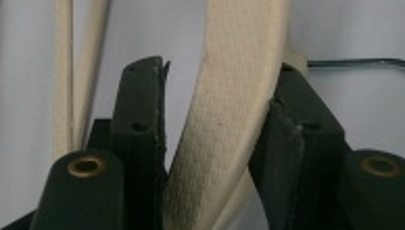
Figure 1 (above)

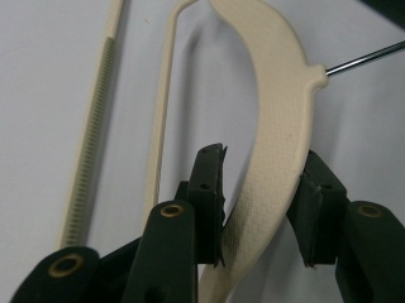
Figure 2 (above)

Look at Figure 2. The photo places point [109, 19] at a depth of twenty centimetres.
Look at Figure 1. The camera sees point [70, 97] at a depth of fifteen centimetres.
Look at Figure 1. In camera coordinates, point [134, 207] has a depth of eight centimetres.
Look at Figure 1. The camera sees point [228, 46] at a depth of eight centimetres.
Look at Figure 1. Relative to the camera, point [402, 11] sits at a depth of fourteen centimetres.
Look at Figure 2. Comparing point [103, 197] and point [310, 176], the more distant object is point [103, 197].
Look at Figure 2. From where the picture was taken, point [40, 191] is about sixteen centimetres away.
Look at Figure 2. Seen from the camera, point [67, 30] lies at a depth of twenty-one centimetres.
